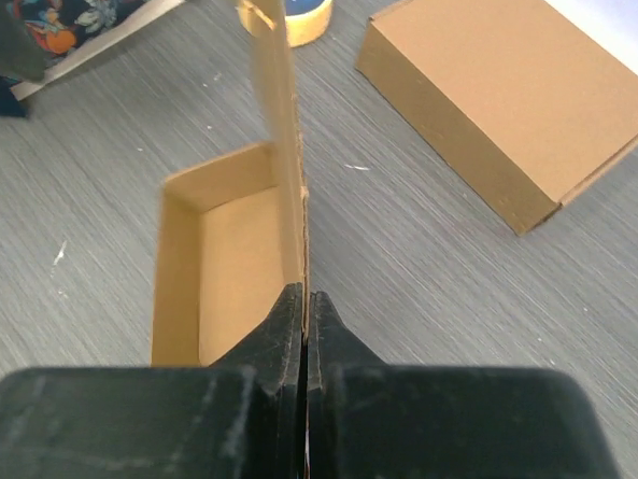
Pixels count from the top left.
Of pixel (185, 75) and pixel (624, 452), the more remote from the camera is pixel (185, 75).
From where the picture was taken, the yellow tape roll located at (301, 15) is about 45 cm away.
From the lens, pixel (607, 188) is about 44 cm away.
